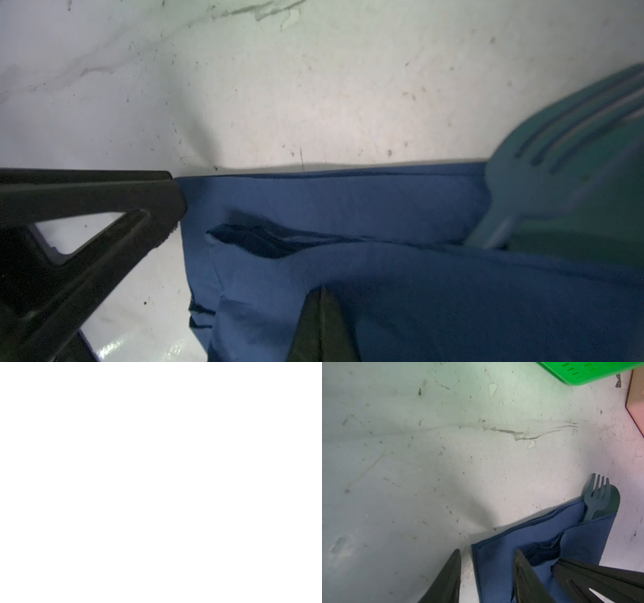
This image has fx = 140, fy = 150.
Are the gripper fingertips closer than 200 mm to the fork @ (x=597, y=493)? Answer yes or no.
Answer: yes
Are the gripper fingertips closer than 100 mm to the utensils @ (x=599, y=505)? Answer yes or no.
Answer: no
